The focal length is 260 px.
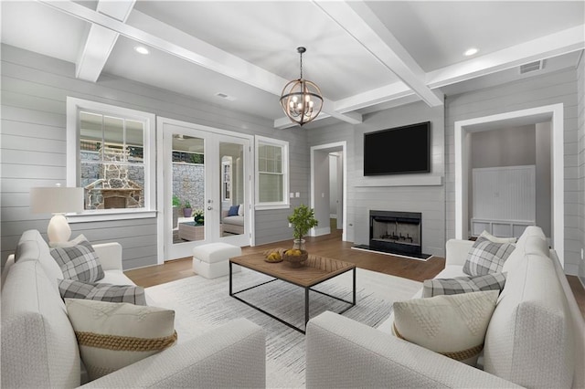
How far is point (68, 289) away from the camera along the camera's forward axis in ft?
3.92

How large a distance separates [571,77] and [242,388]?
5347 mm

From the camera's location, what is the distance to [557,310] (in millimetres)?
777

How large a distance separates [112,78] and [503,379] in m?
4.95

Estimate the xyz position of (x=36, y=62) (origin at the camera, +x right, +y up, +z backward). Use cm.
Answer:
(-315, 162, -325)

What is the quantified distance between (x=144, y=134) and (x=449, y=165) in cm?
519

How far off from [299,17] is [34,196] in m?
3.21

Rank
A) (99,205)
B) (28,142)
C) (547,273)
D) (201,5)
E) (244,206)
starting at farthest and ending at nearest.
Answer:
(244,206) → (99,205) → (28,142) → (201,5) → (547,273)

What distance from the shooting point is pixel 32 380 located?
704mm

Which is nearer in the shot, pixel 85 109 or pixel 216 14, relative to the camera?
pixel 216 14

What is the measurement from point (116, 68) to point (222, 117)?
1.88 meters

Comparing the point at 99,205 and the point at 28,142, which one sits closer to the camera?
the point at 28,142

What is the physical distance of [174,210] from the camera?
14.8 feet

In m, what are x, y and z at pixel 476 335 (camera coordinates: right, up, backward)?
(0.68, -0.52, -0.97)

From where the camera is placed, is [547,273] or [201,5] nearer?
[547,273]

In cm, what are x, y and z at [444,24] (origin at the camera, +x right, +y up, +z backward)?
(159, 179, -277)

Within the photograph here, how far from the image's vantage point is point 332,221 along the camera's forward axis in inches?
384

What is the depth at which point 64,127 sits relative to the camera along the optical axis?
345cm

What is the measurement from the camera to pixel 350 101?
475cm

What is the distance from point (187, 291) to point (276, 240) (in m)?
3.25

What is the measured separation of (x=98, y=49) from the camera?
113 inches

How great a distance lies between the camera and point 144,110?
13.6 feet

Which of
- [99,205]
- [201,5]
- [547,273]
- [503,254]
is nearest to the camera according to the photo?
[547,273]
